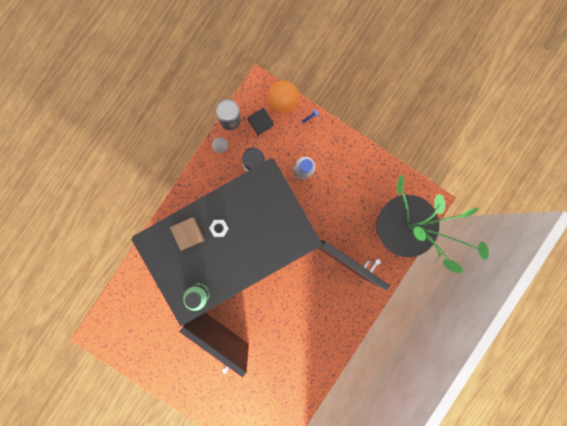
How far back from the lens is pixel x=483, y=172? Answer in m. Use a full sentence.
From where the picture was taken, pixel x=483, y=172 is about 2.18 metres away.
Along the viewing direction, how far away is the block at x=260, y=121? Answer in m. Use a full sentence.
From the viewpoint of this photo, the block at x=260, y=121 is 1.50 metres away.
I'd like to know which is nearer the camera: pixel x=513, y=33 or pixel x=143, y=276. Use a full sentence.
Between pixel x=513, y=33 and pixel x=143, y=276, the one that comes first in depth is pixel x=143, y=276.
